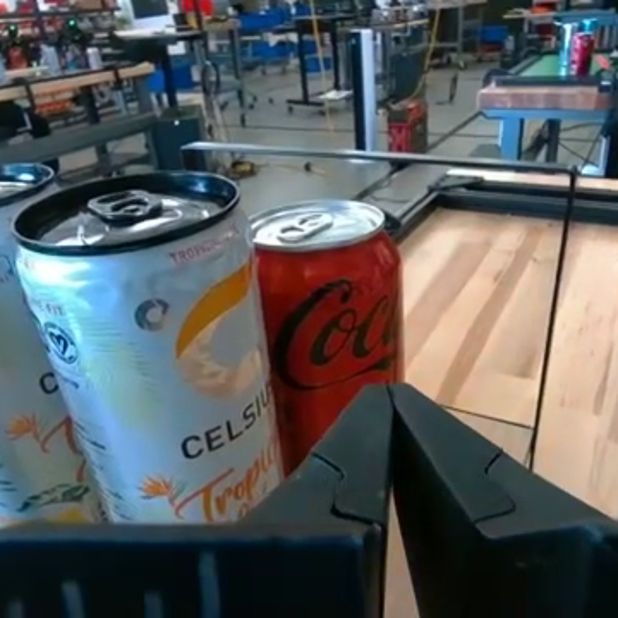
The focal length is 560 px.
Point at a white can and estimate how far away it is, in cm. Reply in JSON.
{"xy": [136, 246], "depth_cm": 11.7}
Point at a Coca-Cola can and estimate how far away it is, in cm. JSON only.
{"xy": [327, 251], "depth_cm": 19.2}
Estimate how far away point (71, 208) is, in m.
0.144
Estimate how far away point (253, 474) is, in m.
0.160
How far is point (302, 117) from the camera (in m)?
5.594
